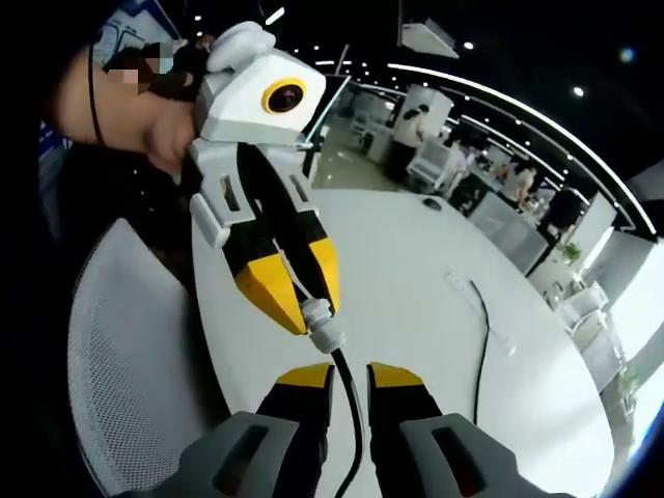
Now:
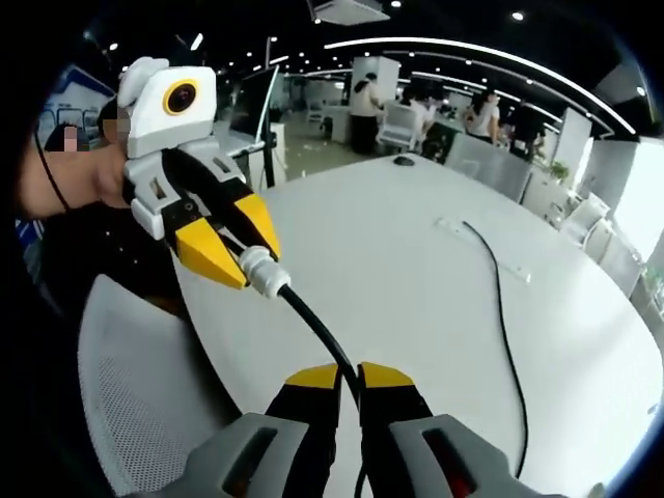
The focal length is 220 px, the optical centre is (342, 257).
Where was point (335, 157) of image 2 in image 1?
[366, 174]
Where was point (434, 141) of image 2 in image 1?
[466, 192]
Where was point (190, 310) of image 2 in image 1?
[197, 286]
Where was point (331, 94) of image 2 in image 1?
[379, 112]
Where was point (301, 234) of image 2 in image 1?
hidden
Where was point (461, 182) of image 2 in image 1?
[478, 240]
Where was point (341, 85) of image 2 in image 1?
[391, 106]
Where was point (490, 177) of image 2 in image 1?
[505, 241]
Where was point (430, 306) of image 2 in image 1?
[420, 351]
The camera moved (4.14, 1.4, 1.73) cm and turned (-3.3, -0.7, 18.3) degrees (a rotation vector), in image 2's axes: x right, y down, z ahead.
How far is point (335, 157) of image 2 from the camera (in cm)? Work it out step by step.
In image 1: (366, 174)
Lens distortion: too large to triangulate
Depth ≈ 307.8 cm
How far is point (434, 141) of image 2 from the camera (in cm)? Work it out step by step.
In image 1: (466, 192)
Lens distortion: too large to triangulate
Depth ≈ 211.7 cm
